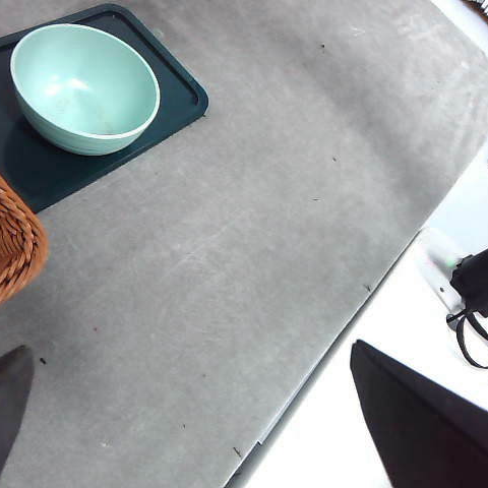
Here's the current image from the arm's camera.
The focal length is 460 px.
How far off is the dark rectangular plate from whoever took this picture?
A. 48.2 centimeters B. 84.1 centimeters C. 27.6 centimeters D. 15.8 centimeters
A
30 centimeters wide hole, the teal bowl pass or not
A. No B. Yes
B
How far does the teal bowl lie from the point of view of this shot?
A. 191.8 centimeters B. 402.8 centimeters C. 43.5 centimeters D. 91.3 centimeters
C
